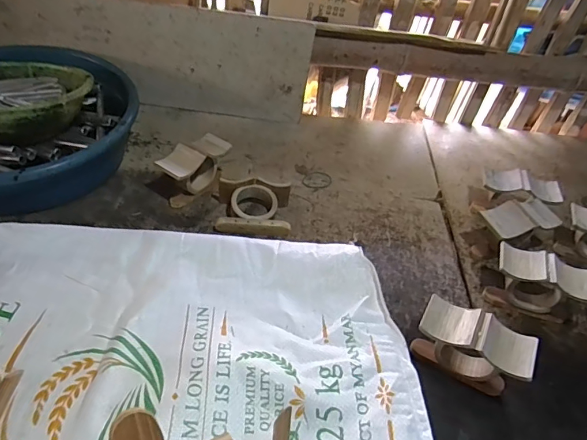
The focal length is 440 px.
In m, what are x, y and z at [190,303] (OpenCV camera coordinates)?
(-0.124, 0.101, 0.528)

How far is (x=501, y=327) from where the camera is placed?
45.8 cm

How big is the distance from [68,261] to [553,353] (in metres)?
0.608

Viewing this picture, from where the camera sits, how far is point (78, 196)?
25.81 inches

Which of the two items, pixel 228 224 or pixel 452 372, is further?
pixel 228 224

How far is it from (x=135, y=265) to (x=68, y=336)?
11.2 cm

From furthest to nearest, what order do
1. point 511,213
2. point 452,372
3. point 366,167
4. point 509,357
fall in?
point 366,167, point 511,213, point 452,372, point 509,357

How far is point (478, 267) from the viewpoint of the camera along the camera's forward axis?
2.054 feet

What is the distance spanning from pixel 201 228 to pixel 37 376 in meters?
0.269

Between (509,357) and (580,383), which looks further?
(580,383)

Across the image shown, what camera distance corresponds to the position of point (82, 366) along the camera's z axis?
18.06 inches

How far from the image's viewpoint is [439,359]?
1.600 ft

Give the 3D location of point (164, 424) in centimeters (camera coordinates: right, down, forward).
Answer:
(-12.2, 19.3, 41.5)

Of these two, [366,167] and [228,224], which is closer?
[228,224]

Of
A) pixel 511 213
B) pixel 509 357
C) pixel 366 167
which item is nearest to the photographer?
pixel 509 357

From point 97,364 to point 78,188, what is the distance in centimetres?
28.9

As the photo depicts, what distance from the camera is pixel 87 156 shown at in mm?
589

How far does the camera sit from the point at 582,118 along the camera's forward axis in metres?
0.911

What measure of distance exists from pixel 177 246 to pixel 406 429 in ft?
1.125

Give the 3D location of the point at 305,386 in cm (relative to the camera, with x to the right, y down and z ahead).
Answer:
(1.3, 17.1, 45.1)

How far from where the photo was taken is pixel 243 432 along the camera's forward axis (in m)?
0.425

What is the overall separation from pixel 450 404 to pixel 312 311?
17.9 cm

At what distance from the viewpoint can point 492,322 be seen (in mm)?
461
